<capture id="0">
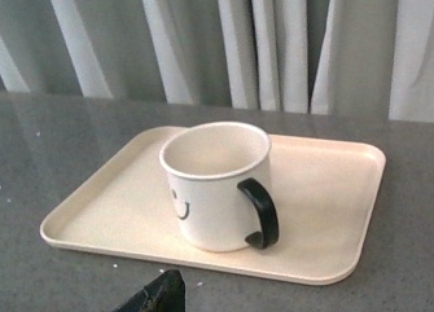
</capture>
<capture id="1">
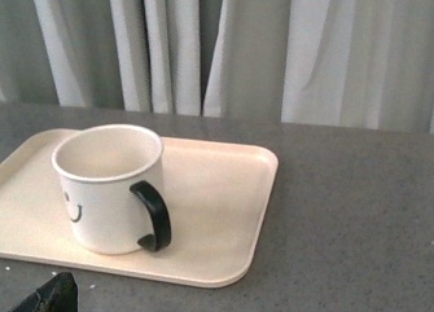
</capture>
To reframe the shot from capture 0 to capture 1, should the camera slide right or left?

right

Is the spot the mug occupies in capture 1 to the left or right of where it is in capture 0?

left

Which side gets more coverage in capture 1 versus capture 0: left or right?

right

